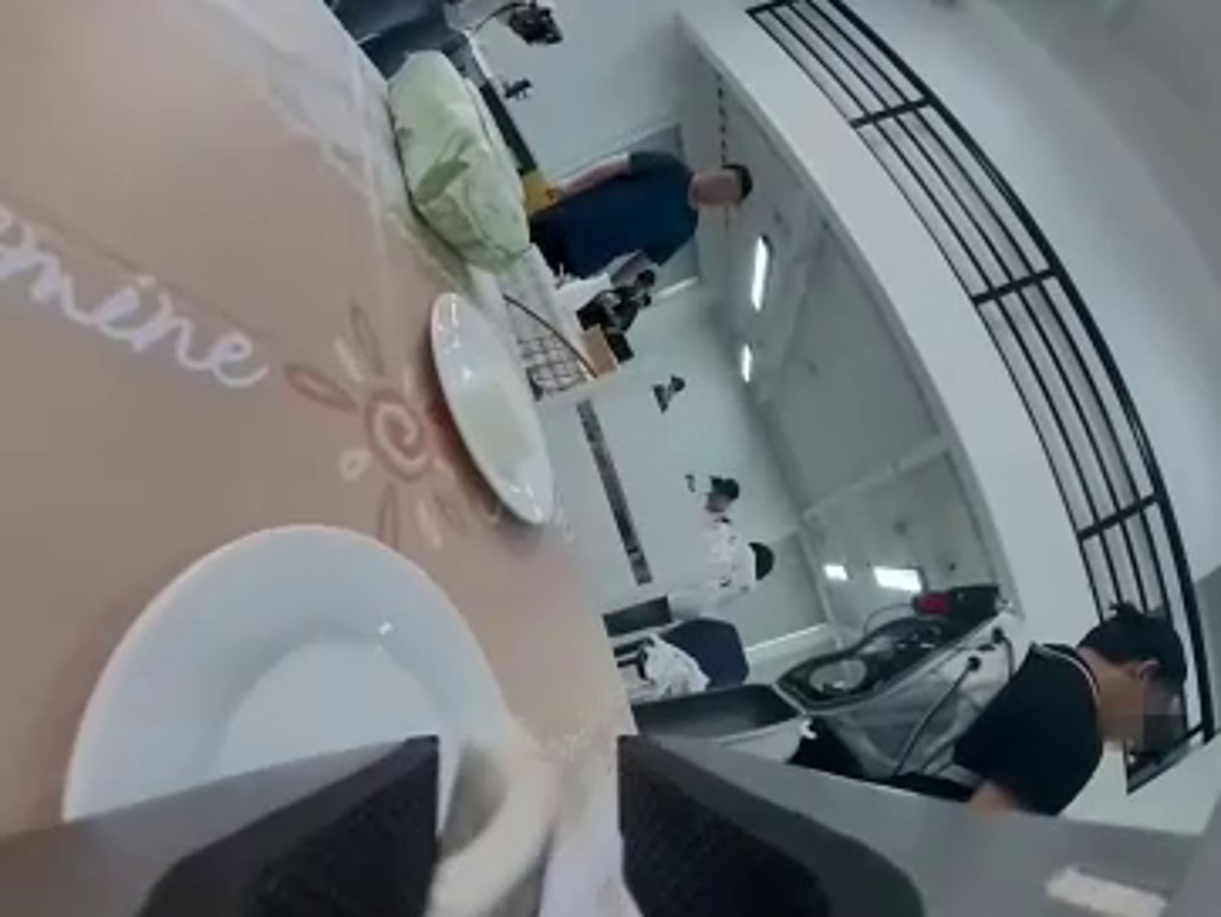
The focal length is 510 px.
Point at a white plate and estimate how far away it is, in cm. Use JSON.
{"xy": [477, 365], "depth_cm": 29.9}
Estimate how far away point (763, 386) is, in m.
4.41
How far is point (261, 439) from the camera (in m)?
0.13
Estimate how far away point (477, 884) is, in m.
0.13
